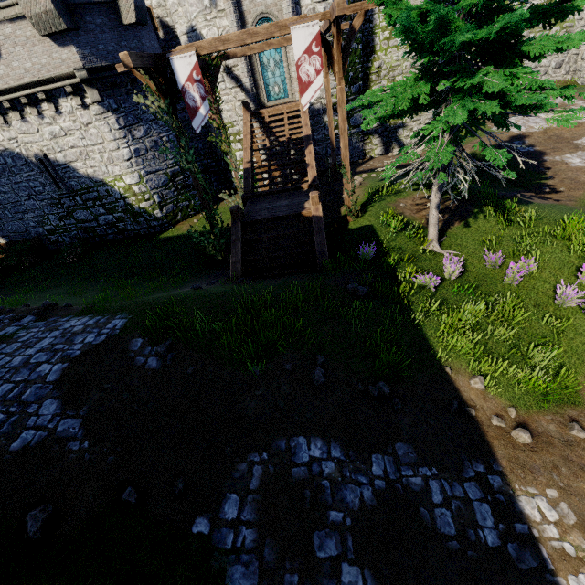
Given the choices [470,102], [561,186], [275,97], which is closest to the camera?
[470,102]

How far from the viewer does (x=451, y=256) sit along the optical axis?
9375 mm

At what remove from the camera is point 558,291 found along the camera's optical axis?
759 centimetres

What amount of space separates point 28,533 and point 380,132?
79.6ft

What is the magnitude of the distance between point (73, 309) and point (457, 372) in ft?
33.0

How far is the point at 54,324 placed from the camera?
23.7ft

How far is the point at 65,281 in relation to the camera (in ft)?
47.1

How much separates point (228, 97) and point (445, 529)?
21407 millimetres

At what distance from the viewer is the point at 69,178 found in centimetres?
1705

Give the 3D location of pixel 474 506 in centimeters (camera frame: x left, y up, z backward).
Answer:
(-293, -344, -470)

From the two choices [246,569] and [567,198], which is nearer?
[246,569]

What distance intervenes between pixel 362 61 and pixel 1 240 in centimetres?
2646

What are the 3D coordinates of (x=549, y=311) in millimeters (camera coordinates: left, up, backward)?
(-6773, -493, -7699)

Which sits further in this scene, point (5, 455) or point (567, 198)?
point (567, 198)

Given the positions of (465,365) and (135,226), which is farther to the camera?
(135,226)

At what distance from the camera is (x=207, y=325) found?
21.7 ft

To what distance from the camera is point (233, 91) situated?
1766 cm

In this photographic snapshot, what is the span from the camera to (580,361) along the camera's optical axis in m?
6.70

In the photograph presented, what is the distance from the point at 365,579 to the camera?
3.87 meters

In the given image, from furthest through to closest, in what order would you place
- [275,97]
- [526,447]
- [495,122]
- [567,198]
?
[275,97] → [567,198] → [495,122] → [526,447]

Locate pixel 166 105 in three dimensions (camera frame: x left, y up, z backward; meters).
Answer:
(4.20, 6.25, -9.77)

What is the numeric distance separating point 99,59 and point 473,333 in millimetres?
19209

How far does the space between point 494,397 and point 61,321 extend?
1028cm
